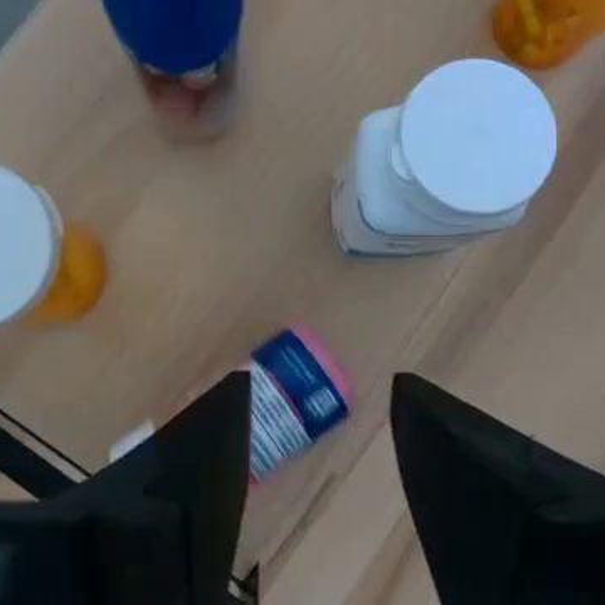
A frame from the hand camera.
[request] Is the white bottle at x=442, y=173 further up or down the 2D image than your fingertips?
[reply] Up.
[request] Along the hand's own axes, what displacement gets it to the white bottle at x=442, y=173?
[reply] Right: 2.8 cm / up: 4.1 cm / forward: 3.6 cm.
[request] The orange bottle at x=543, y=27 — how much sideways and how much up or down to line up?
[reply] Right: 8.7 cm / up: 8.5 cm.
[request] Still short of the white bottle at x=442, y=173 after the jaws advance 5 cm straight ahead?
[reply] No.
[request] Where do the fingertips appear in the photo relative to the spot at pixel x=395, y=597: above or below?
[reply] Above.
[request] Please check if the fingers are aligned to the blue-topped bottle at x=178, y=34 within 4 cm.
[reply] No.
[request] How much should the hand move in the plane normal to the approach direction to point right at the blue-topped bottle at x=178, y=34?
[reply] Left: 3.6 cm / up: 7.4 cm.
